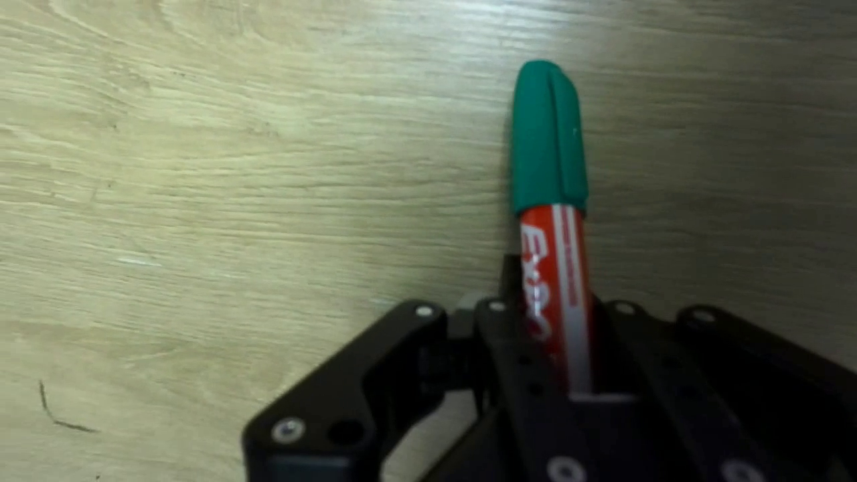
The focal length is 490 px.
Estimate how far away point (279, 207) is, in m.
0.218
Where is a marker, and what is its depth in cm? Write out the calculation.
Pixel: (549, 165)
Endpoints: (521, 228), (582, 226)
Size in the image = √((582 - 521)² + (228 - 226)²) = 61 px
Actual size ≈ 1.8 cm
Distance = focal length × actual size / size in the image = 490 × 1.8 / 61 = 14.5 cm
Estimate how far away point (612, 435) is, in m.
0.088
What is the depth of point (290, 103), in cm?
20.2
